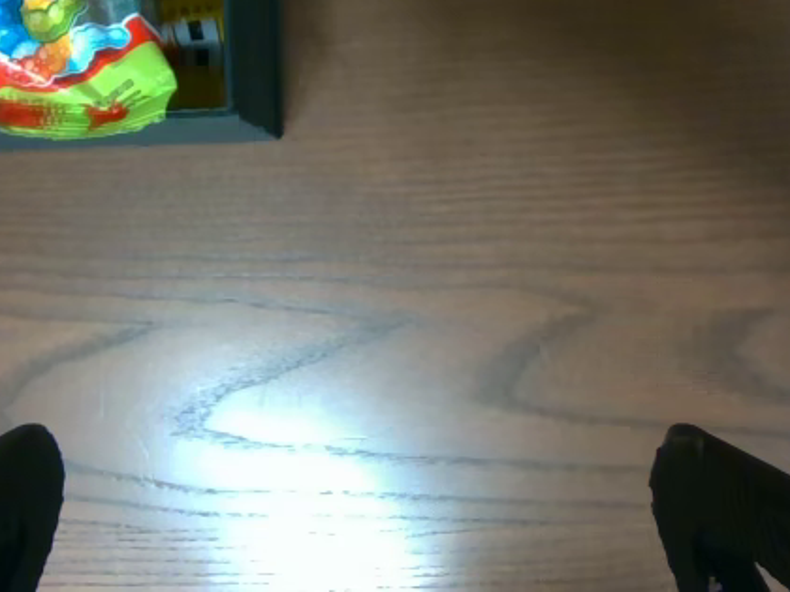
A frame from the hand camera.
[request] What's the planar correction from the current tool axis to the Haribo bag at [10, 44], in m?
[reply] Left 0.102 metres and up 0.053 metres.
[request] In this picture, how far from the camera is the Haribo bag at [10, 44], in m?
[reply] About 0.178 metres.
